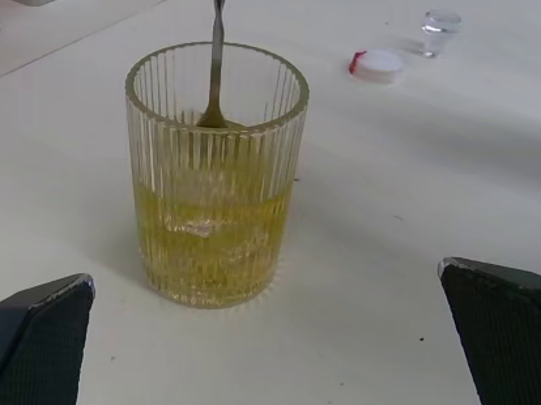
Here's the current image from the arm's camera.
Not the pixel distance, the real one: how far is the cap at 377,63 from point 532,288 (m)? 0.343
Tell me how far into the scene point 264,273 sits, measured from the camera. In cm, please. 23.4
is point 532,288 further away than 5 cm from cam Yes.
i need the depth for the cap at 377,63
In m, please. 0.399
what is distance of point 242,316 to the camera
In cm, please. 22.9
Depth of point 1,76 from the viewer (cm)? 36.0
